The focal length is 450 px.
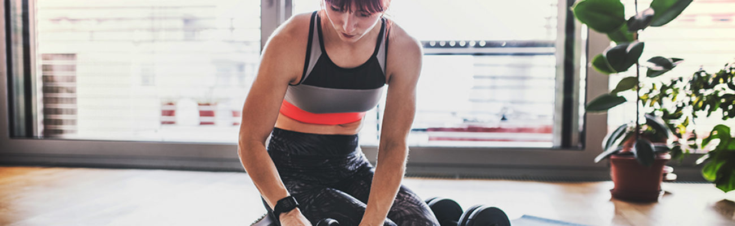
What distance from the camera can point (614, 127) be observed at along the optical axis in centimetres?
221

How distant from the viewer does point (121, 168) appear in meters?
2.36

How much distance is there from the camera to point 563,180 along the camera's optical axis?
211 centimetres

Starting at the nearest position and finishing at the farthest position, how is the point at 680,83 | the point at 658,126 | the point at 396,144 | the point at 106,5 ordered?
the point at 396,144, the point at 658,126, the point at 680,83, the point at 106,5

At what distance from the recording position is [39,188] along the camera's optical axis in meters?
1.83

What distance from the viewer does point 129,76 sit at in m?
2.53

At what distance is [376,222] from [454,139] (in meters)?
1.45

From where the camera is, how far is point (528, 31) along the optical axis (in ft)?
7.36

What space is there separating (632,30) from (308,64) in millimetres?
1189

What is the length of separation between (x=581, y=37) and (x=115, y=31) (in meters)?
2.49

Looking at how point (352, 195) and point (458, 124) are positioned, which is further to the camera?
point (458, 124)

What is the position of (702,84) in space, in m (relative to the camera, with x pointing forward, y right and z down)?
(1.63, 1.22, -0.10)

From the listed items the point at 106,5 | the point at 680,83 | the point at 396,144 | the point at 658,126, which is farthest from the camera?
the point at 106,5

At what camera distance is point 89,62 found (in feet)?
8.38

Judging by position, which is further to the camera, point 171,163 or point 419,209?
point 171,163

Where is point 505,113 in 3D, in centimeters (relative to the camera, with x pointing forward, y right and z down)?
(228, 70, 0)

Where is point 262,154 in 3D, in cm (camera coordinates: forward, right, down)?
(94, -22, 9)

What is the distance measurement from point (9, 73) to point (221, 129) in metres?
1.24

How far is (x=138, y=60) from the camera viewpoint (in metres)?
2.52

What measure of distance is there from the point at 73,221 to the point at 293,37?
3.12 feet

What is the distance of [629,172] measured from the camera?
172cm

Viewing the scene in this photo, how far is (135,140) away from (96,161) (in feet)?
0.83

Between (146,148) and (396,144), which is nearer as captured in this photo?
(396,144)
